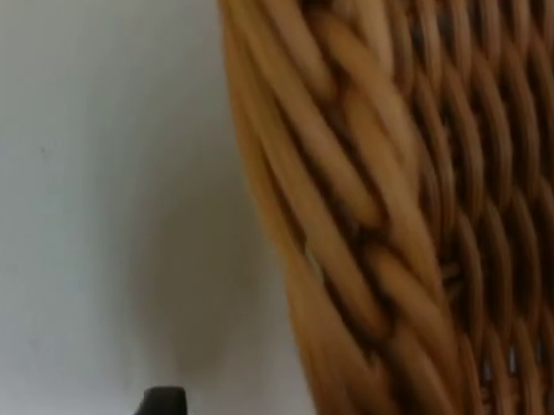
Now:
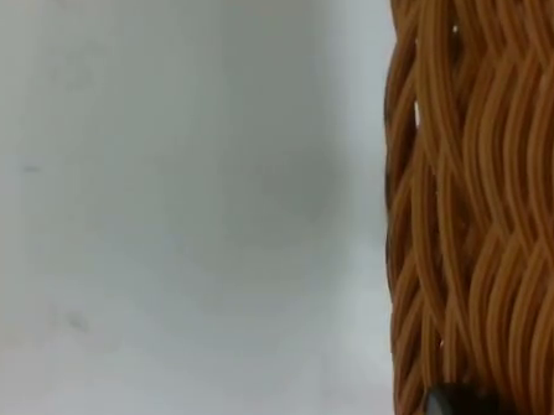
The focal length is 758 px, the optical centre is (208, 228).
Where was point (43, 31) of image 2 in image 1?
out of view
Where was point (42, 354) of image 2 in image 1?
out of view
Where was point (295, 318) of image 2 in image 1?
out of view
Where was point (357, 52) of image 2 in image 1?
out of view
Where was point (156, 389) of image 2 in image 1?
out of view
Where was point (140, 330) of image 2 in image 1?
out of view
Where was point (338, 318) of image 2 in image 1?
out of view
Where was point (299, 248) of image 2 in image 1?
out of view
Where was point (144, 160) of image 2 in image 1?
out of view
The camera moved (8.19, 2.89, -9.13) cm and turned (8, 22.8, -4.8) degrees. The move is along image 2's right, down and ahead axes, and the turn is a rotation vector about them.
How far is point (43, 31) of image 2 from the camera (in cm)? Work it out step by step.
Same point in image 1: out of view, so can't triangulate
Depth by eye: about 27.2 cm
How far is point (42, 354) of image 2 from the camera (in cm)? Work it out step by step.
Same point in image 1: out of view, so can't triangulate
Depth by eye: about 27.6 cm
